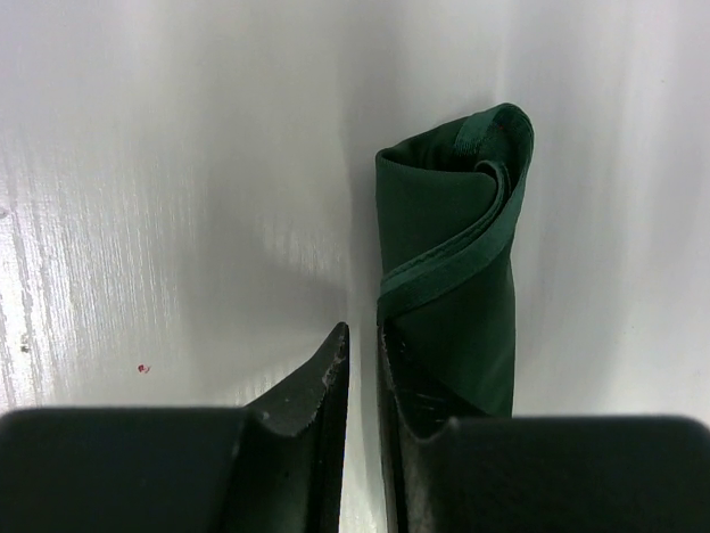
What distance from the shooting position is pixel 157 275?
0.126 m

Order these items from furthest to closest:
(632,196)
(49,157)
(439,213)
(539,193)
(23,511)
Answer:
(632,196), (539,193), (439,213), (49,157), (23,511)

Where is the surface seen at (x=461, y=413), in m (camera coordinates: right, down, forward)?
(0.018, 0.025, 0.076)

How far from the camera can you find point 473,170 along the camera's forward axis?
0.143m

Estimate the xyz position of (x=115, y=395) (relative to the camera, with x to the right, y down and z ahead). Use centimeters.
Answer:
(-6.9, 3.7, 12.8)

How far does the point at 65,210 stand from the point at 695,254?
283 mm

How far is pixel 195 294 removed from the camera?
0.131 m

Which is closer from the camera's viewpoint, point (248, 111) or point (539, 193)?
point (248, 111)

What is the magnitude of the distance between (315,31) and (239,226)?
0.200 ft

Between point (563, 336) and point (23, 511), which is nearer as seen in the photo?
point (23, 511)

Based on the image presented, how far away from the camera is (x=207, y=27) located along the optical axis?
119 mm

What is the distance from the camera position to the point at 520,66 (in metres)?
0.162

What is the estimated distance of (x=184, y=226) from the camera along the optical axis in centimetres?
12.7

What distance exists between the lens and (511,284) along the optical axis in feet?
0.507

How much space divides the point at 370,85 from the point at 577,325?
5.70 inches

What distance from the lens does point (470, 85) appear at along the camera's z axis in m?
0.155

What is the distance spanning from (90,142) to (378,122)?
3.22 inches

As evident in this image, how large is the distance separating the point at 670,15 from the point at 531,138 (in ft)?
0.365

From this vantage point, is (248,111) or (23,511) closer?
(23,511)

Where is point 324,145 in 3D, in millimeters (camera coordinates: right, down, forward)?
(-9, -37, 138)

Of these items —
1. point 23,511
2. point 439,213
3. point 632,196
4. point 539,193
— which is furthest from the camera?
point 632,196

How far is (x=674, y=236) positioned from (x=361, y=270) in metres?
0.175

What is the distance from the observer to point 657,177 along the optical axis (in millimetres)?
207
